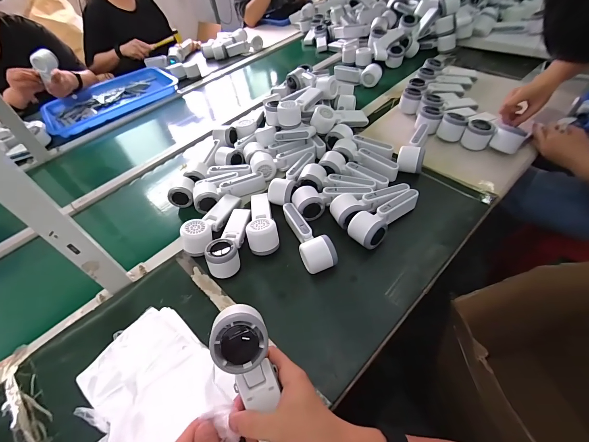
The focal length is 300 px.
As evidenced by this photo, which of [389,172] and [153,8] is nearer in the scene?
[389,172]

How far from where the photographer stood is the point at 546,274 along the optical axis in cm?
69.7

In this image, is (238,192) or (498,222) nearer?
(238,192)

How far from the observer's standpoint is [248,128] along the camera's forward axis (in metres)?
0.832

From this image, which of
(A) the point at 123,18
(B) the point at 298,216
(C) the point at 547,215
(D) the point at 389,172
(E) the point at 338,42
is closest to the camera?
(B) the point at 298,216

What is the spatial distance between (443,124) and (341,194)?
0.347 m

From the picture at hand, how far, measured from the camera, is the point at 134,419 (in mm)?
368

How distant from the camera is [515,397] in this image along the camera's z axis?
105.5 cm

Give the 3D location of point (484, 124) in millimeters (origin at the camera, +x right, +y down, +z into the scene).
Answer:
(434, -221, 687)

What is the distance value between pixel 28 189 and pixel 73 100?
1.039 metres

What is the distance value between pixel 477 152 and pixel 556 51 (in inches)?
10.32

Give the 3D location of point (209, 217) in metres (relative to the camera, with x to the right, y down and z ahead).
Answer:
(-0.178, -0.007, 0.629)

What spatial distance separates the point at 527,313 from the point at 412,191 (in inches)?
22.10

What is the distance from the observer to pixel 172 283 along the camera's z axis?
0.572m

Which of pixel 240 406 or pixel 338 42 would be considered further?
pixel 338 42

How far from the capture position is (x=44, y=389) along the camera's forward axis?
1.524ft

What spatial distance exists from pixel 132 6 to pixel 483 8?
60.81 inches

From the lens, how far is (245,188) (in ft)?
2.282

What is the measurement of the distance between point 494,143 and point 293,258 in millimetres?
535

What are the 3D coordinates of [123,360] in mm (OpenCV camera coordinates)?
(-242, 198, 425)

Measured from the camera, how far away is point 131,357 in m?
0.429

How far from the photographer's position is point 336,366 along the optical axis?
0.452 meters

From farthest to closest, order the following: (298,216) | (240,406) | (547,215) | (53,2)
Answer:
(53,2) > (547,215) > (298,216) > (240,406)
